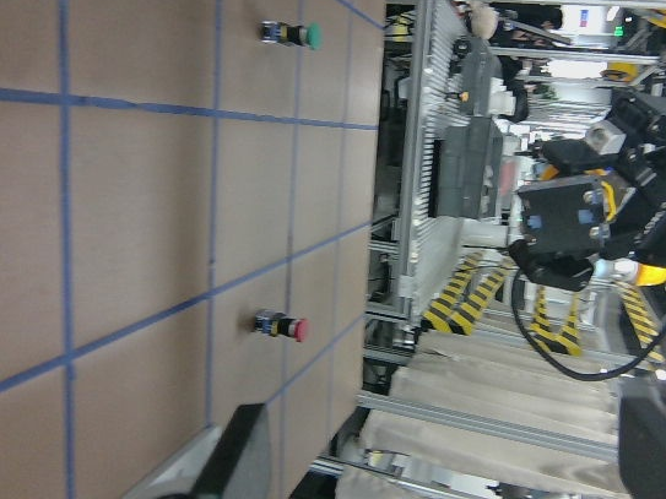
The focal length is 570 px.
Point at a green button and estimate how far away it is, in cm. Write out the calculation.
Pixel: (291, 32)
Opposite edges: (259, 32), (319, 36)
Size in the image = sqrt((319 - 259)^2 + (36 - 32)^2) = 60 px
Physical size ≈ 8.7 cm
Depth = focal length * physical size / size in the image = 570 * 8.7 / 60 = 82.7 cm
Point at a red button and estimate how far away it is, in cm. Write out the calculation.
Pixel: (279, 327)
Opposite edges: (249, 318), (304, 331)
Size in the image = sqrt((304 - 249)^2 + (331 - 318)^2) = 57 px
Physical size ≈ 9.2 cm
Depth = focal length * physical size / size in the image = 570 * 9.2 / 57 = 92.0 cm
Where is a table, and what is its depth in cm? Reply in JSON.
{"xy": [123, 217], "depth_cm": 59.2}
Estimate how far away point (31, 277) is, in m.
0.491
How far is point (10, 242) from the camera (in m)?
0.467
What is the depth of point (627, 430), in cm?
14.0
